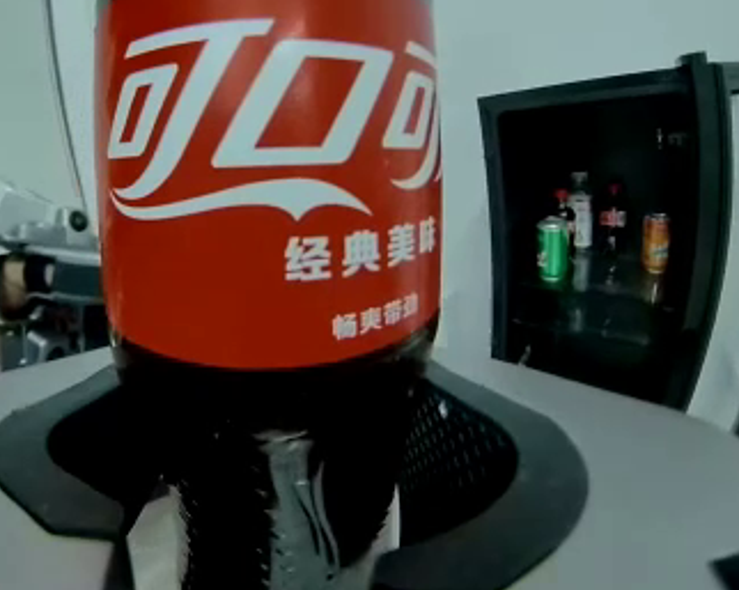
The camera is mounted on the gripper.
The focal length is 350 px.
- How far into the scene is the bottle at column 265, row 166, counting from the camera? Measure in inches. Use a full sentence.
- In camera coordinates, the bottle at column 265, row 166 has a depth of 2.2 inches.
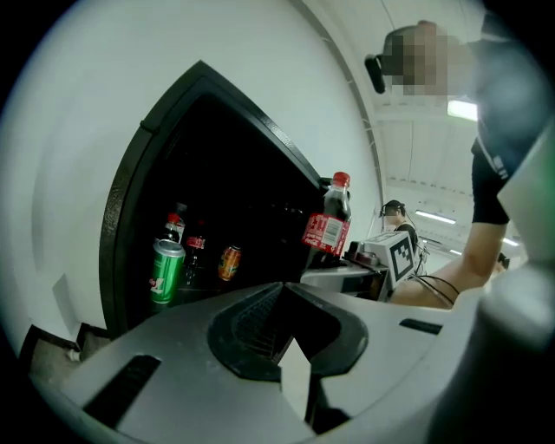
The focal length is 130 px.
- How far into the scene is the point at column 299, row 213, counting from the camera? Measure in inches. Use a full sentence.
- In camera coordinates, the point at column 299, row 213 has a depth of 12.6 inches.
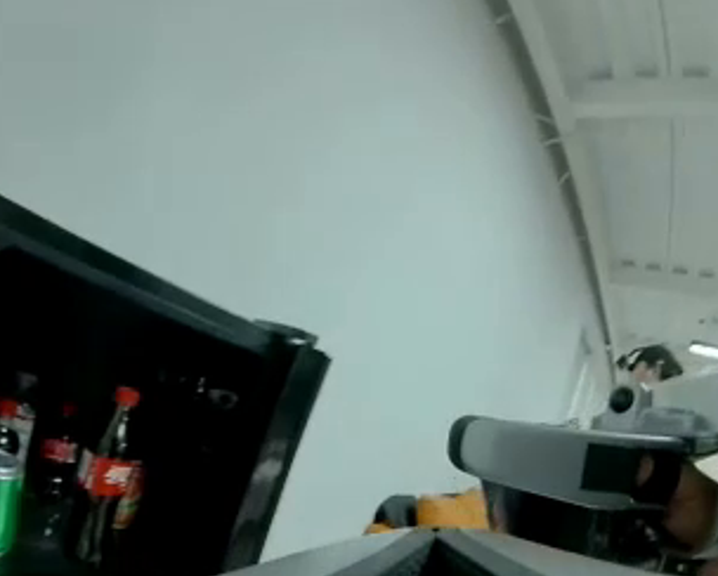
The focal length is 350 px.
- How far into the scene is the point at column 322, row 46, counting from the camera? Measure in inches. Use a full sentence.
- In camera coordinates, the point at column 322, row 46 has a depth of 34.5 inches.
